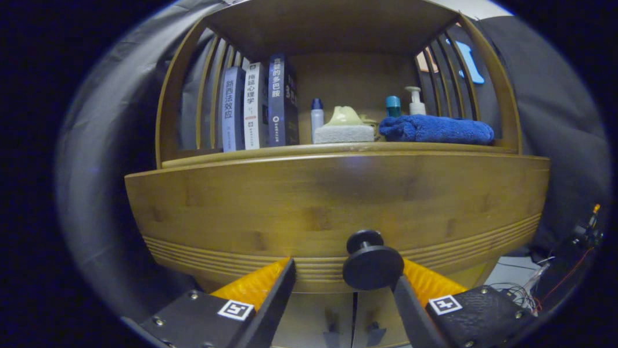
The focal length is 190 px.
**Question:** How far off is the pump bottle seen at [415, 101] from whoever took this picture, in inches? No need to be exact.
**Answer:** 16 inches.

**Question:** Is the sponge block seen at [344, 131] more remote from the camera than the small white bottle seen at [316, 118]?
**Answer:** No.

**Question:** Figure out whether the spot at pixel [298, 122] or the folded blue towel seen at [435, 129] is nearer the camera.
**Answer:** The folded blue towel seen at [435, 129].

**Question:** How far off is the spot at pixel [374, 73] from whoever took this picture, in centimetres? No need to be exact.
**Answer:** 50 centimetres.

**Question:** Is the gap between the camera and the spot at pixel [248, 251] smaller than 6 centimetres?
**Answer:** No.

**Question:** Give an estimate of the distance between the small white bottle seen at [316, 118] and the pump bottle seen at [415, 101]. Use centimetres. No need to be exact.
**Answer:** 27 centimetres.

